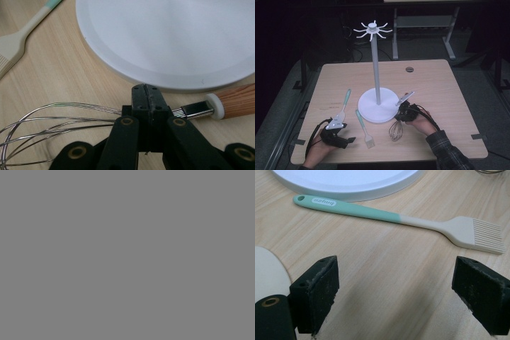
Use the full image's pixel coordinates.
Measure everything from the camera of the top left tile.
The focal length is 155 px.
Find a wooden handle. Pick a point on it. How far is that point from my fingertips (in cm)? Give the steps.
Where the fingertips would meet: at (140, 94), depth ≈ 11.2 cm
Wooden handle: at (248, 101), depth ≈ 10.5 cm
Forward = object depth − fingertip depth = 10.5 − 11.2 = -0.7 cm
Right of the fingertips ≈ 7.4 cm
Down from the fingertips ≈ 0.5 cm
Total distance = √(forward² + right² + down²) = √((-0.7)² + 7.4² + 0.5²) = 7.4 cm
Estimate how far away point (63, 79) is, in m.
0.146
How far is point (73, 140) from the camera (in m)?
0.128
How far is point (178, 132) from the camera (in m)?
0.063
